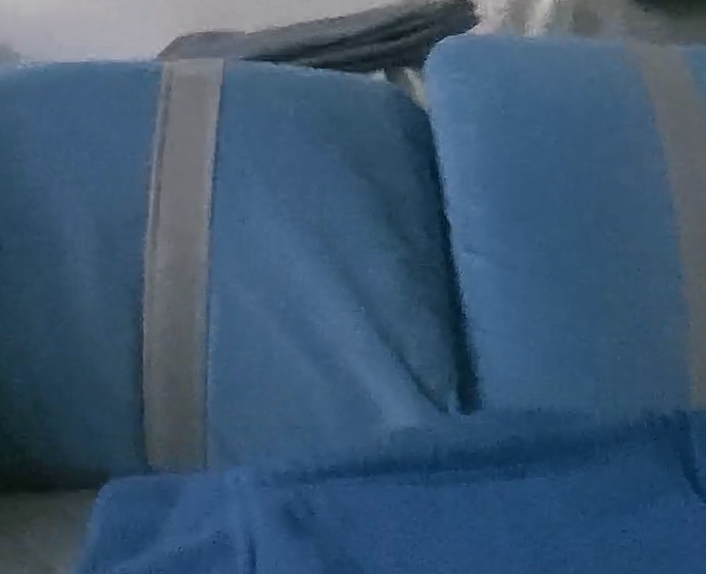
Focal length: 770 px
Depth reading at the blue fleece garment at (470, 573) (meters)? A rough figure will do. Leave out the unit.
0.25

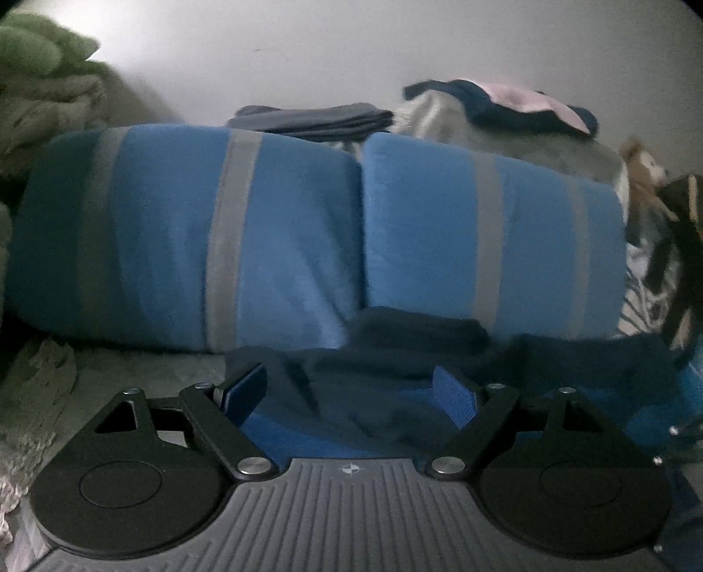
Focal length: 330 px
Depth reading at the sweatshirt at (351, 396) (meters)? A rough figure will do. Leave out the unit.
0.32

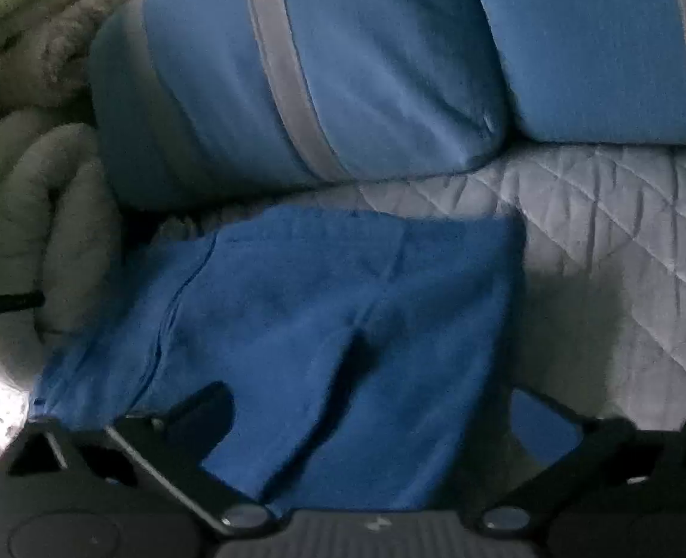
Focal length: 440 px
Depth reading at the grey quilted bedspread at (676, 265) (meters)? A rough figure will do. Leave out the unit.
0.23

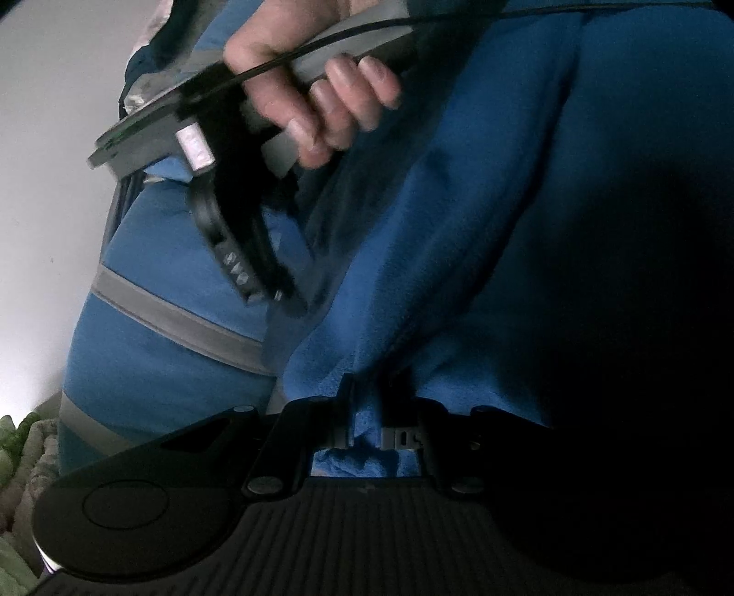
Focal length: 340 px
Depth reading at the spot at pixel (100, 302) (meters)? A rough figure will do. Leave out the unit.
0.36

